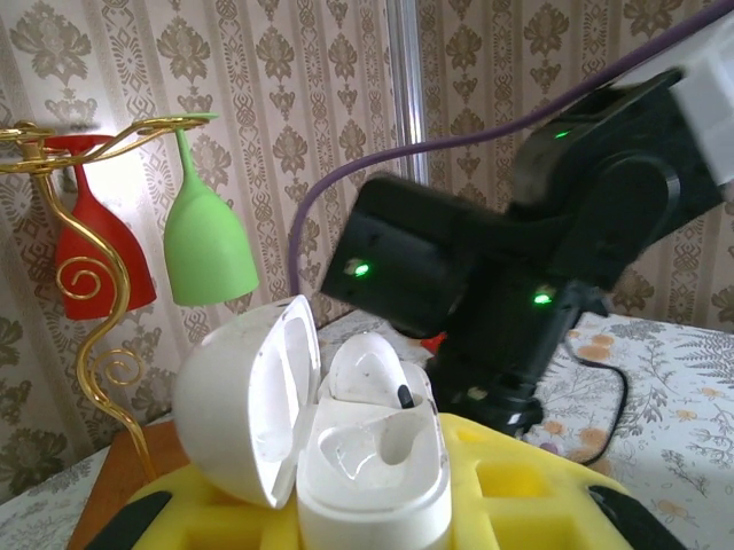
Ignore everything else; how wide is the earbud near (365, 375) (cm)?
Something like 1.3 cm.
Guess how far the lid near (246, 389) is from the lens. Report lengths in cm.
It's 5.3 cm away.
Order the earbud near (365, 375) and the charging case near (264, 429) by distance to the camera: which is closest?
The charging case, by the look of it.
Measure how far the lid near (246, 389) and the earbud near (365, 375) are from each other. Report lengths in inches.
~1.1 in
